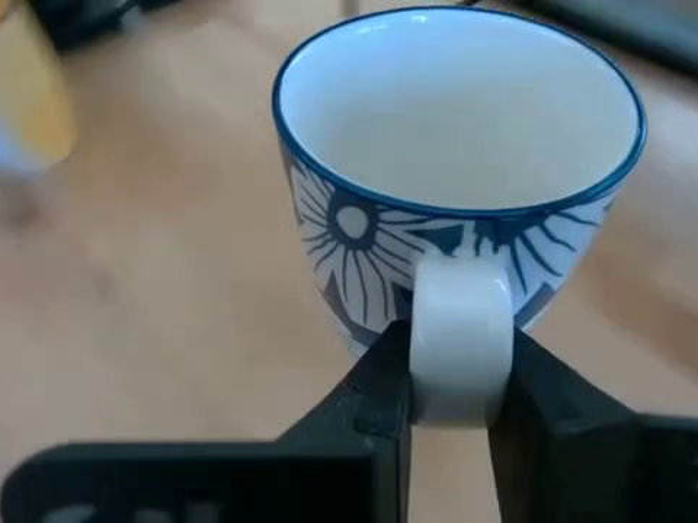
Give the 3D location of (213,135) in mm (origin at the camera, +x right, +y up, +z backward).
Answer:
(-108, 101, -391)

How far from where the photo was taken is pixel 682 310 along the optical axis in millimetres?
266

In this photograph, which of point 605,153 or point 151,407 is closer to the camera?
point 605,153

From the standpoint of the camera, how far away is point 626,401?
0.23m

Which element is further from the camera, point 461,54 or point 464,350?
point 461,54

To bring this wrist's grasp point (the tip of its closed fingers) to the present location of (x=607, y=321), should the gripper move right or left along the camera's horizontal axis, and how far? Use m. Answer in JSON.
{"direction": "right", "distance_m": 0.131}

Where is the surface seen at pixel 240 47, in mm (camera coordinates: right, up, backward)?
(-105, 210, -475)

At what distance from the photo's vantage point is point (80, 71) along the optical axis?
0.46 m

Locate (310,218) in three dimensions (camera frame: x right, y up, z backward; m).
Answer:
(-0.008, 0.010, -0.109)

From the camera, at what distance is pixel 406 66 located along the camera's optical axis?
0.14 meters

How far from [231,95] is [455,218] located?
38.4cm

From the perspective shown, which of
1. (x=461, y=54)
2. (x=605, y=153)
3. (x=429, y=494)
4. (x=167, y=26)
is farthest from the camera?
(x=167, y=26)

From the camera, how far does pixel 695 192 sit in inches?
12.73

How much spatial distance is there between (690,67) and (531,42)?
1.338 feet

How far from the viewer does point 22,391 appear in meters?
0.27

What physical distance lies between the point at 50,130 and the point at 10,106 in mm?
32

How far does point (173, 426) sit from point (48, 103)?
23.9 cm

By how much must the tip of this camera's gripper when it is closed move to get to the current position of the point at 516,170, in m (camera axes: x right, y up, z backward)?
(0.029, 0.046, -0.030)

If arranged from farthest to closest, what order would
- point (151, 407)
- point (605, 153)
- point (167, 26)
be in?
point (167, 26) → point (151, 407) → point (605, 153)

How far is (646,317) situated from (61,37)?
54.2 cm

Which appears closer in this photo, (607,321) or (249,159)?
(607,321)

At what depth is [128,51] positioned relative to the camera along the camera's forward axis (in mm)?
477

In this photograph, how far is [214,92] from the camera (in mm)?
428

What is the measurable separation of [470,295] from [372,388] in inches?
1.00

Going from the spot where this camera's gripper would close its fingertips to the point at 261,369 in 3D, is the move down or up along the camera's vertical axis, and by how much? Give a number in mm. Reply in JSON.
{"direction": "down", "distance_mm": 40}

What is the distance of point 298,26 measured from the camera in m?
0.50

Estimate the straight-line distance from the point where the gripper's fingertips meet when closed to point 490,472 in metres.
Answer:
0.15
